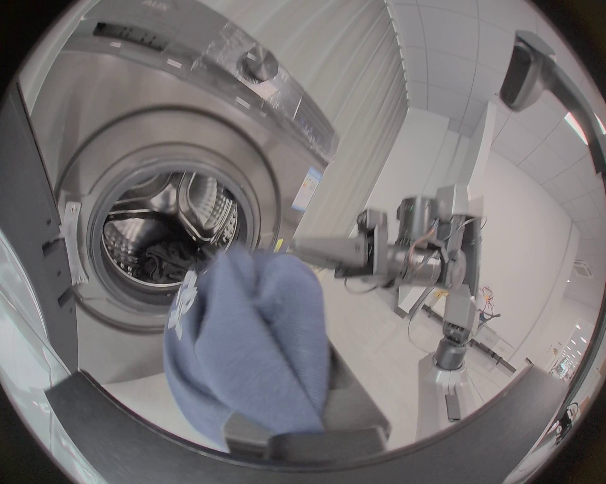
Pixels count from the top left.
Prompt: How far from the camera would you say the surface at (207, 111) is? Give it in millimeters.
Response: 169 mm

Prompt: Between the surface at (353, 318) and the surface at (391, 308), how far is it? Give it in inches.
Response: 33 in

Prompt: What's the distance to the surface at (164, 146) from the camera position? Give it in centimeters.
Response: 16 cm

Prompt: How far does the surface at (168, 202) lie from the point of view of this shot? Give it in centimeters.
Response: 41 cm

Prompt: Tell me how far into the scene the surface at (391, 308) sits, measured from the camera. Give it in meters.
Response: 1.68 m

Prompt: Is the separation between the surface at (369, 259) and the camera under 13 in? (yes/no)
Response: yes

